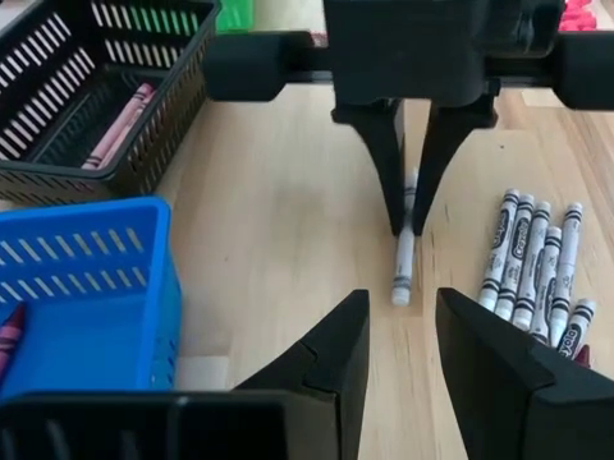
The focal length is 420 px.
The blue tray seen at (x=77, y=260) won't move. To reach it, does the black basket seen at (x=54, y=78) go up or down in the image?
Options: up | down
down
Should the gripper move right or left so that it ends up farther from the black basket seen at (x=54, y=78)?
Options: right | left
right
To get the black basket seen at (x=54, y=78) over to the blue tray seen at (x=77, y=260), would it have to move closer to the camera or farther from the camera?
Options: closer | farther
closer
